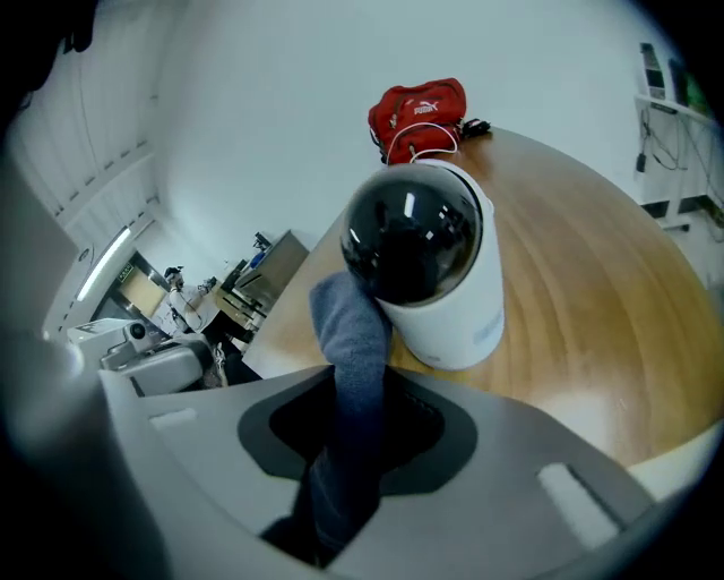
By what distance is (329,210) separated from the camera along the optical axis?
1167mm

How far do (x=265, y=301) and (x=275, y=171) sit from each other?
131.4 cm

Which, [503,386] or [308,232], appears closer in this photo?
[503,386]

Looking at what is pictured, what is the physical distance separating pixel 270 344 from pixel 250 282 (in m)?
1.485

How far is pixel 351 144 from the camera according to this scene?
77.6cm

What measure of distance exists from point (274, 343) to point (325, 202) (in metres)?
1.110

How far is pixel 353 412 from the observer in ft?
0.240

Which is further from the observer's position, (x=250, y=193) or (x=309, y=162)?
(x=250, y=193)

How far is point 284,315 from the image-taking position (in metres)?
0.311

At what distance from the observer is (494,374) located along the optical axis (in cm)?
8.8

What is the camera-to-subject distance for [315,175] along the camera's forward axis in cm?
98.4

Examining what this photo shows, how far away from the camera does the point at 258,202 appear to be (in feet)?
4.197

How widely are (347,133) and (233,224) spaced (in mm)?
1635

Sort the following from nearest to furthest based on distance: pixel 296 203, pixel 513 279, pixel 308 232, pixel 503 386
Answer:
pixel 503 386 < pixel 513 279 < pixel 296 203 < pixel 308 232

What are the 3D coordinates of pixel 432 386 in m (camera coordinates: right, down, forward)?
(0.033, 0.049, 0.072)

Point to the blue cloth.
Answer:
(350, 329)

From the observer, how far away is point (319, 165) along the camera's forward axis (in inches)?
36.49

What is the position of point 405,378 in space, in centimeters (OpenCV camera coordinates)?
(2.2, 4.8, 8.1)
